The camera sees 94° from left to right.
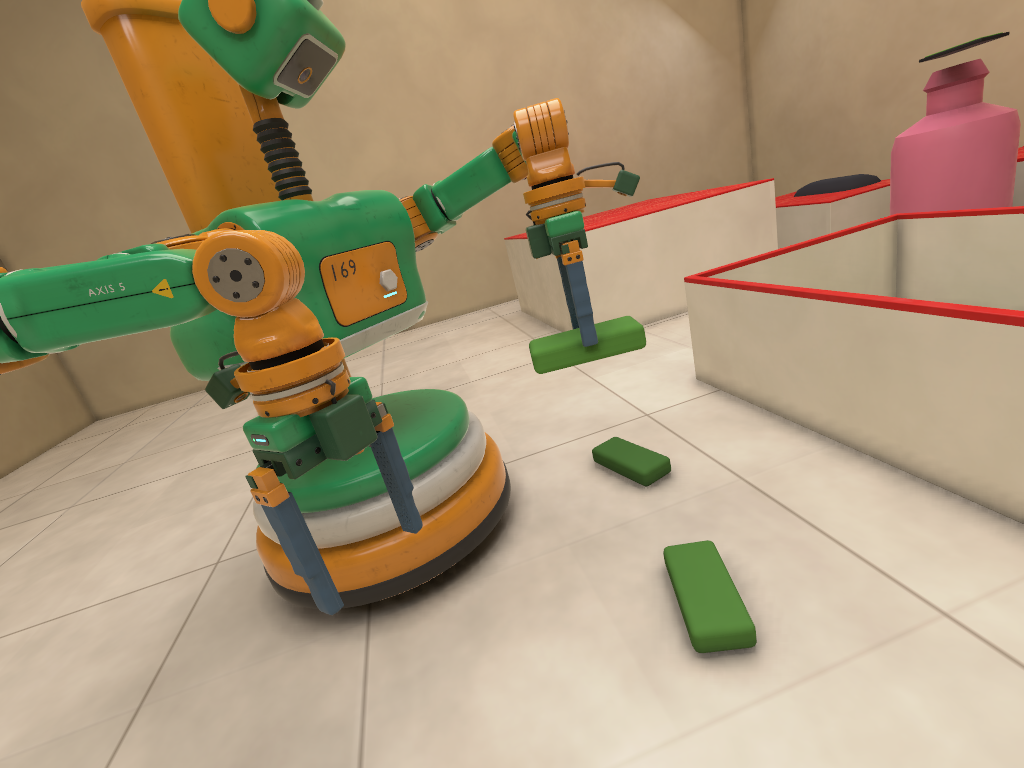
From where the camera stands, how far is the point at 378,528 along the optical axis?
0.641 m

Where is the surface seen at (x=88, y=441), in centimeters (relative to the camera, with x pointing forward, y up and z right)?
(207.4, -24.9, -183.5)

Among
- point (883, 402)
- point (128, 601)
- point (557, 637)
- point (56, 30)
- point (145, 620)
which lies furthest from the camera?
point (56, 30)

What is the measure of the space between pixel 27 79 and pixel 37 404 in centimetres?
138.5

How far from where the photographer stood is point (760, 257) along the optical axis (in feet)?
3.542

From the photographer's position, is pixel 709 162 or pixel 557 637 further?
pixel 709 162

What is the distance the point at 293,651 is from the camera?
64.7 cm

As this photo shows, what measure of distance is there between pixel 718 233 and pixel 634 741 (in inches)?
62.44

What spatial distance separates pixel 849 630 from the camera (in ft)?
1.603

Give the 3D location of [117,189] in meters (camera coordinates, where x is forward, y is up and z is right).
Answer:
(2.204, 0.896, -1.817)

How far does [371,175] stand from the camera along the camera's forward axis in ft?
7.989

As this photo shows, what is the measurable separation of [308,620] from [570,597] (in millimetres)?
386

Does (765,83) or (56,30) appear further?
(765,83)

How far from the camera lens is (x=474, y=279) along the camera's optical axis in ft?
8.863

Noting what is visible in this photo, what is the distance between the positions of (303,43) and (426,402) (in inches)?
20.68

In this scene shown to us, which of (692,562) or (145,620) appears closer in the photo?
(692,562)

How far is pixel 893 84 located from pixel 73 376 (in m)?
3.997

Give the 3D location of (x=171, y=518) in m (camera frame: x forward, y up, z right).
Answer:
(1.136, -0.319, -0.808)

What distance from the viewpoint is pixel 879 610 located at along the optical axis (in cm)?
50.1

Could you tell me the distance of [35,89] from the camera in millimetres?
2042

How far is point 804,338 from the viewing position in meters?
0.785

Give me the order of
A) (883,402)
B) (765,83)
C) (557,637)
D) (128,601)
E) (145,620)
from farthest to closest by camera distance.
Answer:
(765,83) → (128,601) → (145,620) → (883,402) → (557,637)

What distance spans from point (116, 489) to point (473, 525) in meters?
1.327
